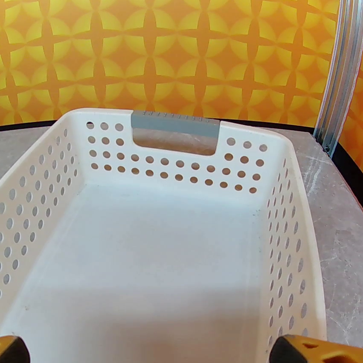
sideways alignment to the white perforated basket at pixel (16, 228): left: 0.098 meters
